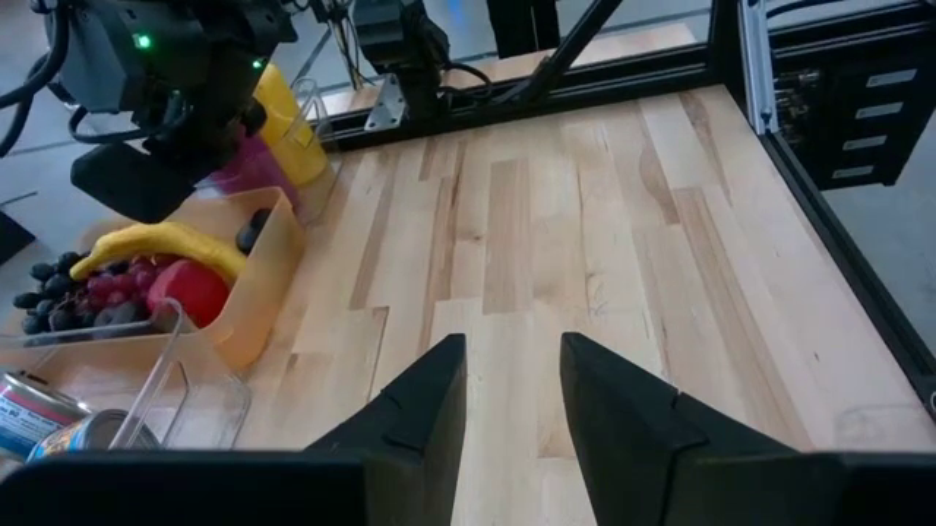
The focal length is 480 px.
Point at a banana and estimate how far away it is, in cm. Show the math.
Location: (167, 238)
Endpoints: (93, 250), (240, 253)
Size in the image = sqrt((240 - 93)^2 + (253 - 250)^2) = 147 px
Actual size: about 13.9 cm
Distance = focal length * actual size / size in the image = 480 * 13.9 / 147 = 45.4 cm
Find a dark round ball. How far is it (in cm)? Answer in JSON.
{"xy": [40, 271], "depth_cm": 44.9}
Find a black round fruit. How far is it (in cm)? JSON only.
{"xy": [27, 300], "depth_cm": 43.9}
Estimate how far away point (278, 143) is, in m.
0.520
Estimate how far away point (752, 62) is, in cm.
47.5
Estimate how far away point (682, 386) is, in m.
0.320
